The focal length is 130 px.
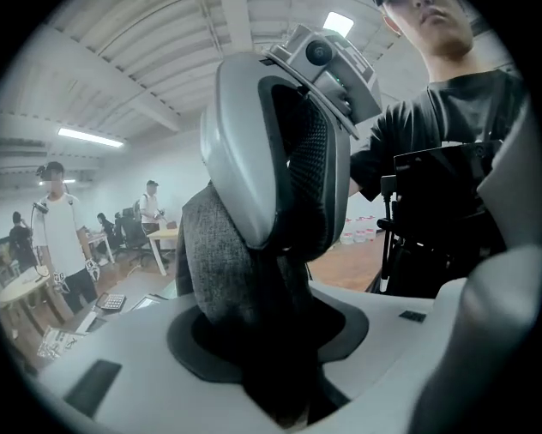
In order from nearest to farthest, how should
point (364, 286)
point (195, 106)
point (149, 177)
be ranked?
point (364, 286)
point (195, 106)
point (149, 177)

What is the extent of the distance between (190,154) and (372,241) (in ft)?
13.97

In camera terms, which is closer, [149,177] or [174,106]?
[174,106]

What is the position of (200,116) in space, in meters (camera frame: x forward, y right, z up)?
(1.993, -1.413, 2.027)

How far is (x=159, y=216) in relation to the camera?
2.37 meters

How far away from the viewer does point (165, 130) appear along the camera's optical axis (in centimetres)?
197.9

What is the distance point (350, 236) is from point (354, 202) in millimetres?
740

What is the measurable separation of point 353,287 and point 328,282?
351mm

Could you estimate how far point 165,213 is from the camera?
2387mm

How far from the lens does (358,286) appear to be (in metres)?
1.42

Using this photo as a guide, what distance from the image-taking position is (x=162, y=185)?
7.416ft

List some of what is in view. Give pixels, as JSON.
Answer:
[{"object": "grey bag", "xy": [213, 255]}]

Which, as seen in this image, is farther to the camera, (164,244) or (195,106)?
(164,244)

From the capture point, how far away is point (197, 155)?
2.20m

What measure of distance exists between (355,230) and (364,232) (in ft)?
0.80

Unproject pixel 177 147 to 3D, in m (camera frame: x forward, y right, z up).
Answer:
(2.115, -1.914, 1.439)

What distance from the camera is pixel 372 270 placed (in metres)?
1.64

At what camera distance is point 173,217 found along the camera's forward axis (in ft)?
7.95
